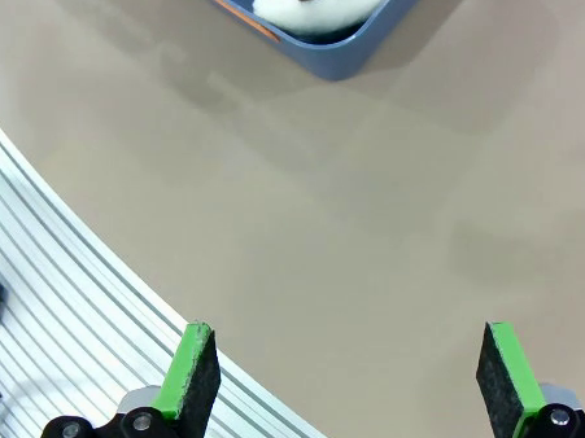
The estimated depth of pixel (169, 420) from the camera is 10.0 cm.
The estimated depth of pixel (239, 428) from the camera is 55.4 cm.
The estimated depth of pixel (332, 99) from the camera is 40.5 cm.
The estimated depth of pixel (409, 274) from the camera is 38.9 cm.
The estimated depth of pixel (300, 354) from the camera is 40.2 cm.
